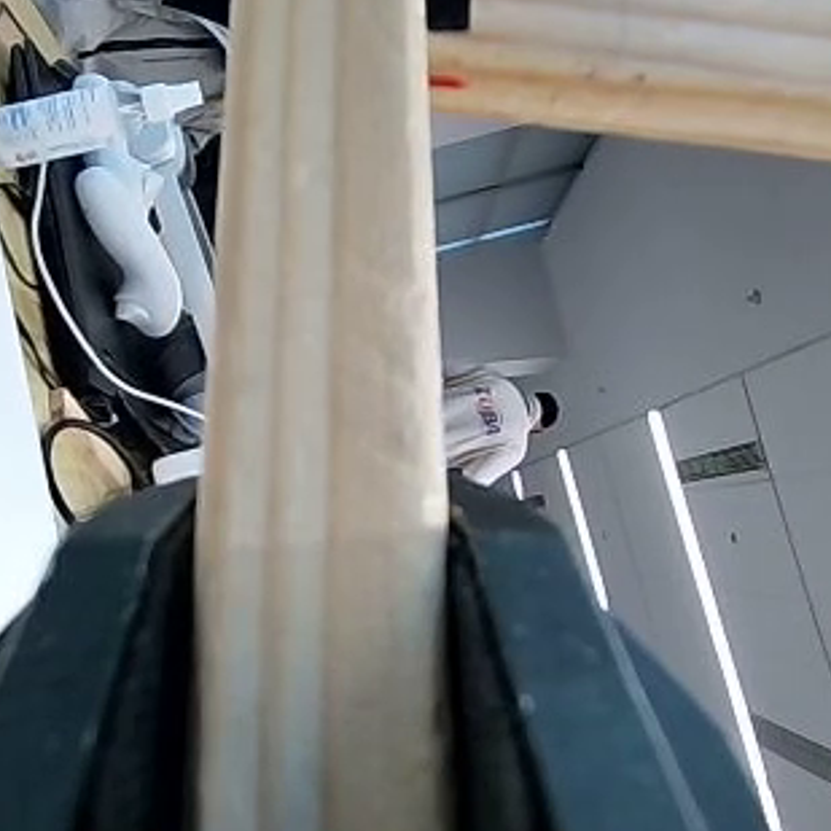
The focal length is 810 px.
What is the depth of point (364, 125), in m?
0.093
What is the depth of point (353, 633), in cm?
7.1
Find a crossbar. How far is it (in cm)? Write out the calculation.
Location: (313, 423)
Endpoints: (211, 395), (440, 390)
Size in pixels = sqrt((440 - 211)^2 + (395 - 390)^2) = 229 px
Physical size: about 2.3 cm
Distance = focal length * physical size / size in pixels = 810 * 2.3 / 229 = 8.1 cm
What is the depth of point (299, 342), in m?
0.082
